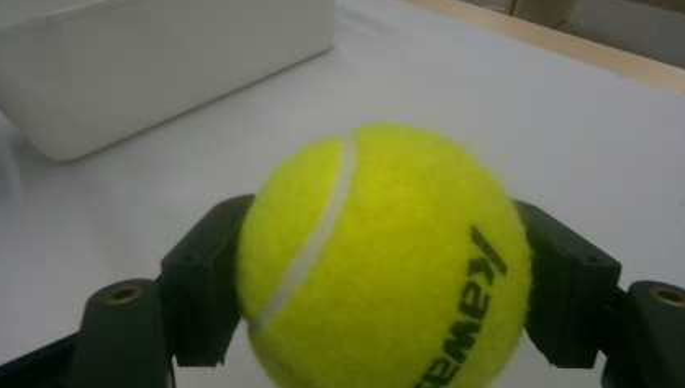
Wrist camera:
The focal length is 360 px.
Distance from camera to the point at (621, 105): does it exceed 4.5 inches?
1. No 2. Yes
2. Yes
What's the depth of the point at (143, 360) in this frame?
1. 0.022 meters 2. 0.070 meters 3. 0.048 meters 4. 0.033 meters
3. 0.048 meters
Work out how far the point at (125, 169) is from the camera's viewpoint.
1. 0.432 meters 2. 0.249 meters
2. 0.249 meters
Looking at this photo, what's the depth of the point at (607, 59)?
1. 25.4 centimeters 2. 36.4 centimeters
2. 36.4 centimeters
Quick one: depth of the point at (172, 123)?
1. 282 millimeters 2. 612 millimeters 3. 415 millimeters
1. 282 millimeters
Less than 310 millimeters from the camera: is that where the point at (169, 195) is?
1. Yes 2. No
1. Yes
